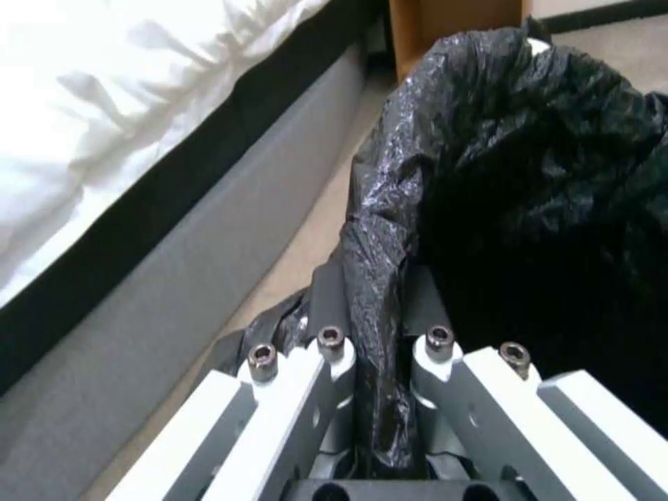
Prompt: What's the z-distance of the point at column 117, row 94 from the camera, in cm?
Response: about 42.0 centimeters

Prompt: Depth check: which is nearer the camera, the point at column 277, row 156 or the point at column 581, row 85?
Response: the point at column 581, row 85

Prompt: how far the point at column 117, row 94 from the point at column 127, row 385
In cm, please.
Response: about 32.2 centimeters

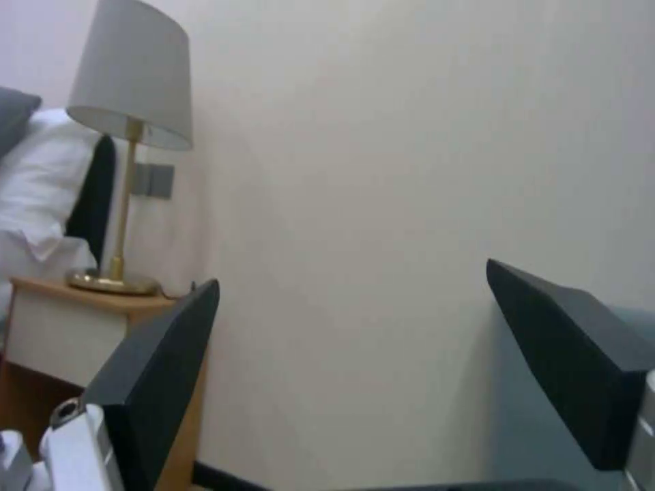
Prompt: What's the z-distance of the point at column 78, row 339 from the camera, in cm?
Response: about 79.4 centimeters

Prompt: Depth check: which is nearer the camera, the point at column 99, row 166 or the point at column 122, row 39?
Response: the point at column 122, row 39

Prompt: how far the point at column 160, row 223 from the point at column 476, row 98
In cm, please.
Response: about 105.1 centimeters

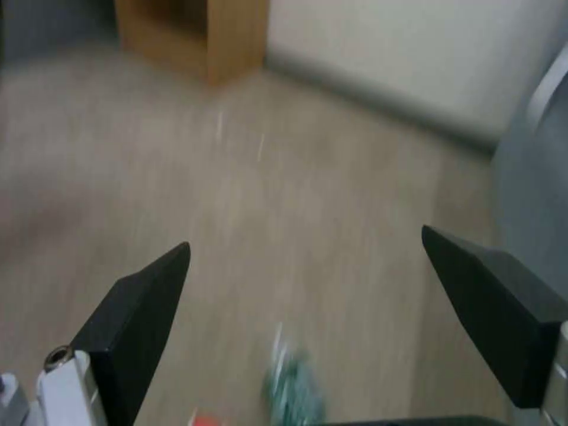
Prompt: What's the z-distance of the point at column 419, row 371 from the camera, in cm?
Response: about 40.4 centimeters

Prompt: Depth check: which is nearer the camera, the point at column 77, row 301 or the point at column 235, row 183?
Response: the point at column 77, row 301

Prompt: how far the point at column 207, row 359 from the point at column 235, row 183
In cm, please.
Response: about 31.0 centimeters

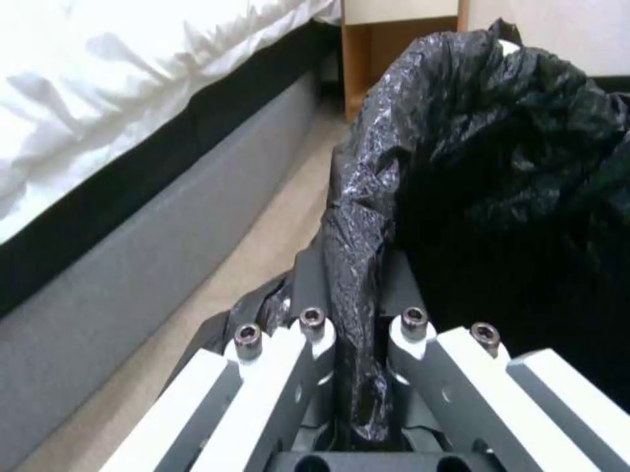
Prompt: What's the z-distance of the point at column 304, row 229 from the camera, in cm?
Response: about 82.7 centimeters

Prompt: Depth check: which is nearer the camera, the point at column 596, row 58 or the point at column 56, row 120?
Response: the point at column 56, row 120

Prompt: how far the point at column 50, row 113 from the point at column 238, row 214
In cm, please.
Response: about 44.3 centimeters

